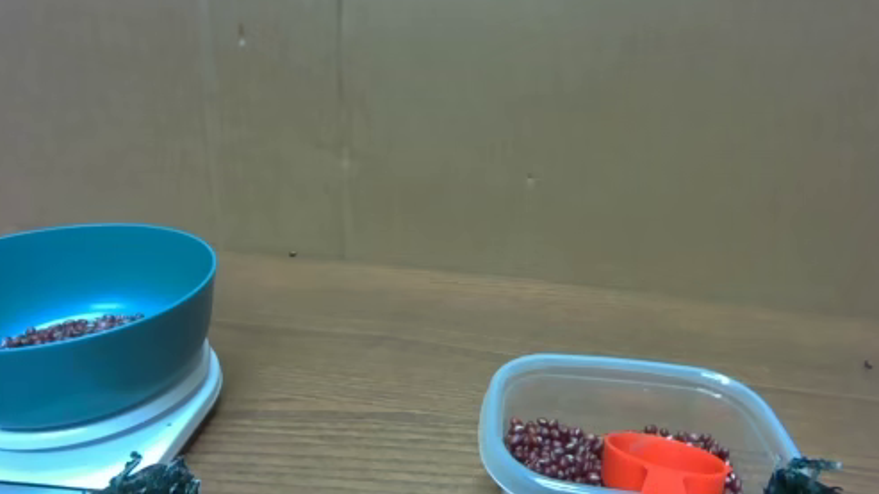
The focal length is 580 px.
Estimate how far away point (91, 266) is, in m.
0.405
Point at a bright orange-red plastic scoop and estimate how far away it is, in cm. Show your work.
Position in the image: (671, 475)
Edge pixels: (604, 451), (723, 489)
Apparent size = √((723 - 604)² + (489 - 451)²) = 125 px
Real size ≈ 5.9 cm
Depth = focal length × real size / apparent size = 580 × 5.9 / 125 = 27.4 cm
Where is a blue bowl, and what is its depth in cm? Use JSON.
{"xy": [29, 279], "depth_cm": 38.4}
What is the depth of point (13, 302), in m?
0.378
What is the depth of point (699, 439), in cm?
34.7
